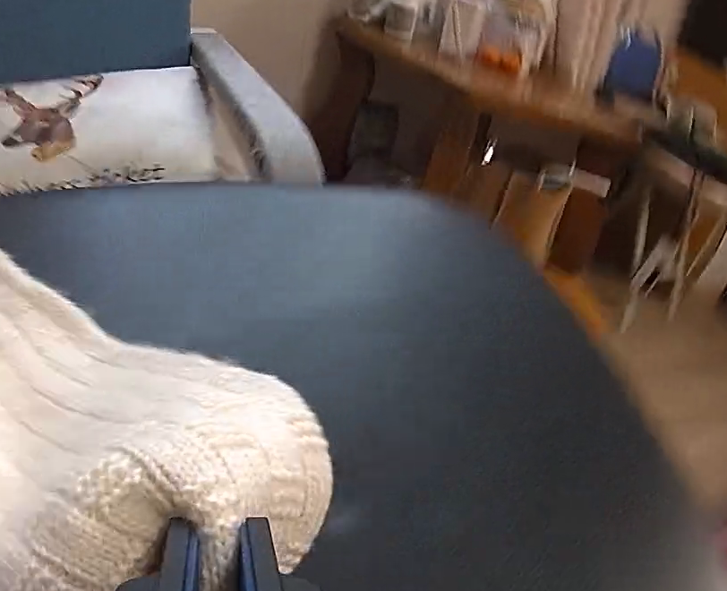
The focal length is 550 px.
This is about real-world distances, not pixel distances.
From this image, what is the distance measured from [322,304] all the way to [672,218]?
1.581 m

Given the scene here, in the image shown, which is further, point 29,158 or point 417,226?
point 29,158

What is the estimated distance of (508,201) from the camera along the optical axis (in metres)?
1.093

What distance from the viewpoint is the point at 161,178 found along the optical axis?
0.675m

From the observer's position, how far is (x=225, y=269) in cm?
35.8

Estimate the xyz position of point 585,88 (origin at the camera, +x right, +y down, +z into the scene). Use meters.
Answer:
(0.624, -0.564, 1.332)

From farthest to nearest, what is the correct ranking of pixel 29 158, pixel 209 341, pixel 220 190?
1. pixel 29 158
2. pixel 220 190
3. pixel 209 341

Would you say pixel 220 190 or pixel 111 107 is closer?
pixel 220 190

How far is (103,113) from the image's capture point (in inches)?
26.16

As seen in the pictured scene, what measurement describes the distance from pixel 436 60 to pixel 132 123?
583mm

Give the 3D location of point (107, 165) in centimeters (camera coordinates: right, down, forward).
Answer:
(-32.1, -18.0, 64.6)

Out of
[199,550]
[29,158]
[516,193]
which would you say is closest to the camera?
[199,550]

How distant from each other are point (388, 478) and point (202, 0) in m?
1.149

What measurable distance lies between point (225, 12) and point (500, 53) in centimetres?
60.6

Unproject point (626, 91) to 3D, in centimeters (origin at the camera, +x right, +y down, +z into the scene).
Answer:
(83.8, -63.4, 147.4)

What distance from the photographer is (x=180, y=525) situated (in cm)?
10.2

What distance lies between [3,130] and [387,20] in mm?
823

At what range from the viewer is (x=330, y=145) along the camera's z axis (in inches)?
54.43

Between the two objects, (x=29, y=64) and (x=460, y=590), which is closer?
(x=460, y=590)

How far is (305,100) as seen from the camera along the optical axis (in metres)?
1.318

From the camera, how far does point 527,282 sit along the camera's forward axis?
1.480ft

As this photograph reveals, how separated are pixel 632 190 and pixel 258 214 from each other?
4.418 feet

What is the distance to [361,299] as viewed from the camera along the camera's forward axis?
368 mm
